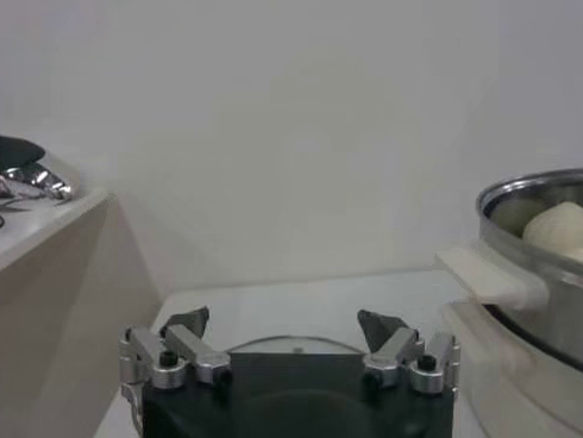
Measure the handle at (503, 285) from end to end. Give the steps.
Physical size ~ 7.8 cm
Opposite edges: (447, 250), (538, 308)
Size in the image = sqrt((538 - 447)**2 + (308 - 250)**2) = 108 px
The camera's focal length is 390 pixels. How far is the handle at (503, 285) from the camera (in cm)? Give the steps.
Distance from the camera = focal length * physical size / size in the image = 390 * 7.8 / 108 = 28.2 cm
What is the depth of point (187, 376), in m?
0.151
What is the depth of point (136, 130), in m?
0.615
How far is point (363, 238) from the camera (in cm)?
66.9
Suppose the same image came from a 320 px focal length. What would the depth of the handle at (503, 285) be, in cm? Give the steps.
Distance from the camera = focal length * physical size / size in the image = 320 * 7.8 / 108 = 23.1 cm
